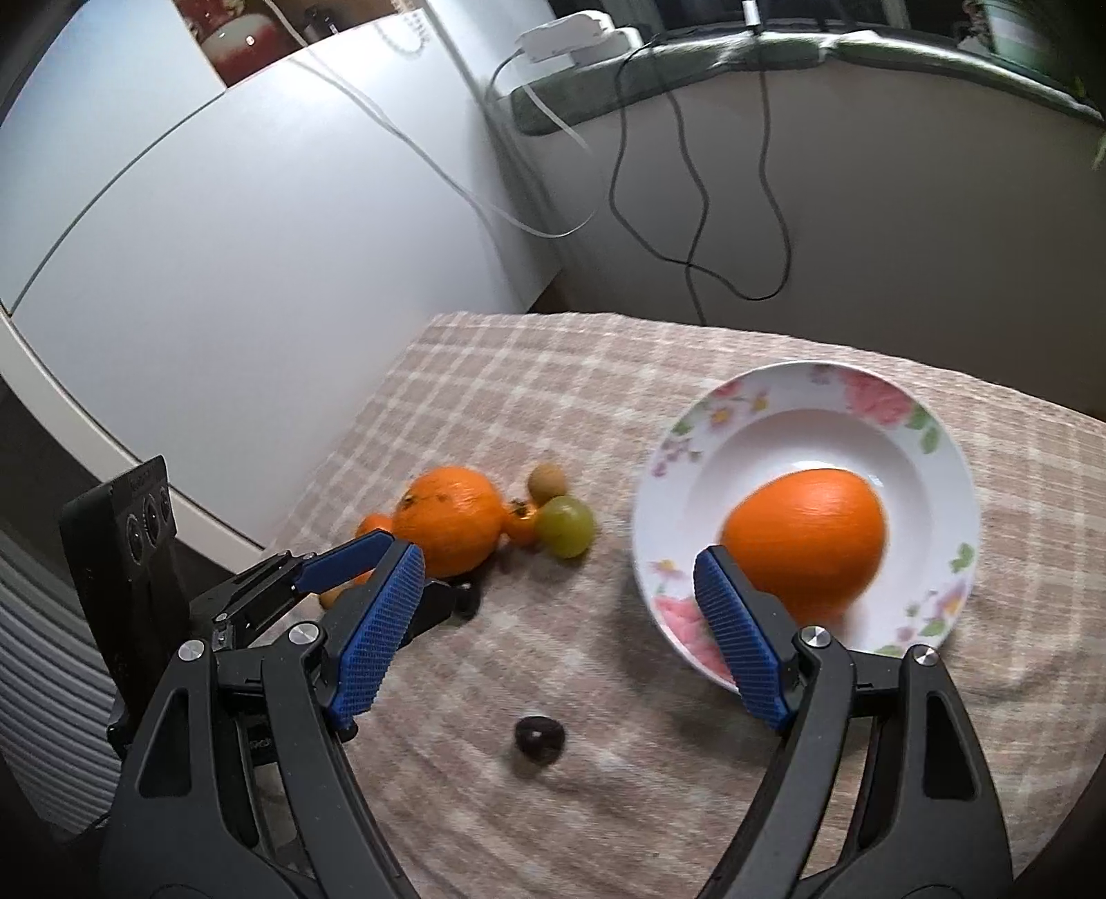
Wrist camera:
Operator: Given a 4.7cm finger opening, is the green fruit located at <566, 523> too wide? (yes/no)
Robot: no
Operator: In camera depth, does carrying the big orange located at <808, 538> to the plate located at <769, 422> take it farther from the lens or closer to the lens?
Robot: farther
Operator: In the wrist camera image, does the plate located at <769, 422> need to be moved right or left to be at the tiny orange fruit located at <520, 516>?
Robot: left
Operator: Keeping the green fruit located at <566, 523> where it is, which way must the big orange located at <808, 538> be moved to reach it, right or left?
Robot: left
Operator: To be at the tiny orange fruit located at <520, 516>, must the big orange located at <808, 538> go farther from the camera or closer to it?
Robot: farther
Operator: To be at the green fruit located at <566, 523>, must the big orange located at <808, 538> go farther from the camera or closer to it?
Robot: farther
